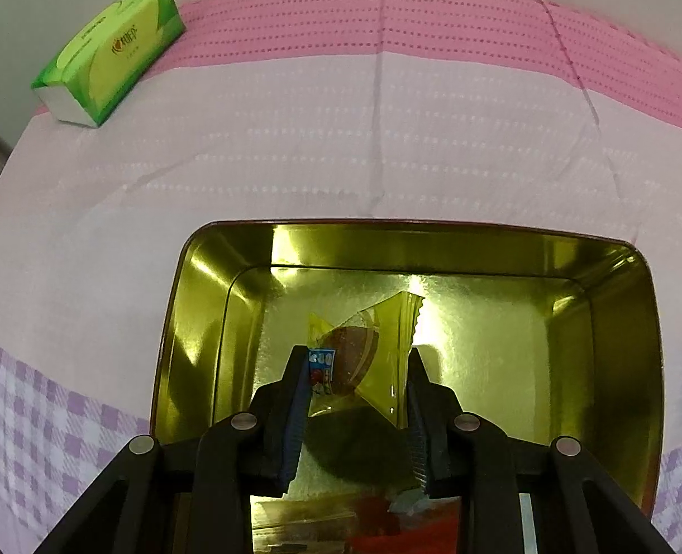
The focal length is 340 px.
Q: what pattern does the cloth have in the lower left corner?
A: it has a purple and white checked pattern there.
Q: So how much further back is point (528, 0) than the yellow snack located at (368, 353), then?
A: Roughly 0.101m farther from the camera.
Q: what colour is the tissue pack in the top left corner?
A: mostly green and yellow-green
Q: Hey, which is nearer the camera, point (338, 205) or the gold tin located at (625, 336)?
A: The closer one is the gold tin located at (625, 336).
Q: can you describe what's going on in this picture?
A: a black two-fingered gripper is holding a small wrapped snack over a shiny open metal container. the container sits on a patterned cloth, and there are a few more packaged things near the bottom of it. a soft packet lies off in the upper left corner.
